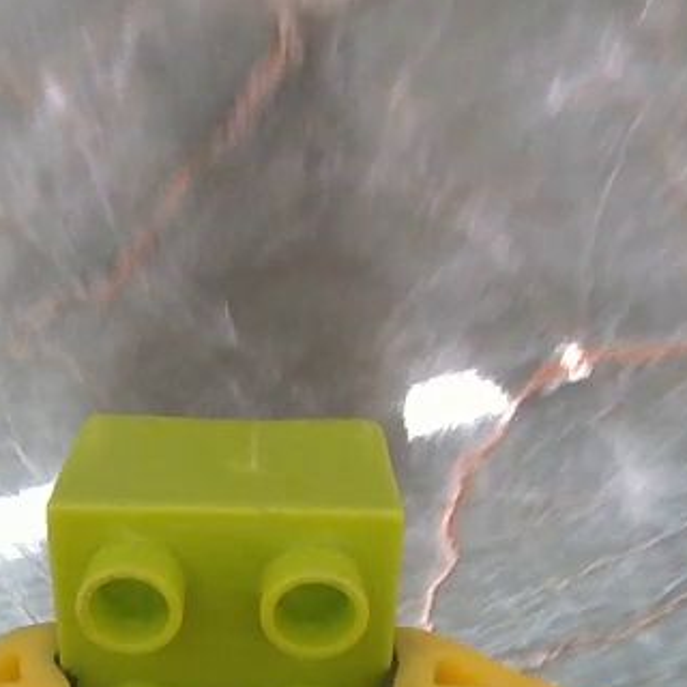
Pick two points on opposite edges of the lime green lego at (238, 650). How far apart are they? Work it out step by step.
Actual span ≈ 3.1 cm
Edges: (59, 648), (391, 653)
Span in the image = √((391 − 59)² + (653 − 648)²) = 332 px
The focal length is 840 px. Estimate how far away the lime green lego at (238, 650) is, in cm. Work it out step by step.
Depth = focal length × actual span / span in the image = 840 × 3.1 / 332 = 7.8 cm
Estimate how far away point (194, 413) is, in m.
0.129
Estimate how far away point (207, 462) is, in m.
0.083
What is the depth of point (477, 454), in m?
0.131
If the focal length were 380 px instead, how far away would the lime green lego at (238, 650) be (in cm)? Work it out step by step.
Depth = focal length × actual span / span in the image = 380 × 3.1 / 332 = 3.5 cm
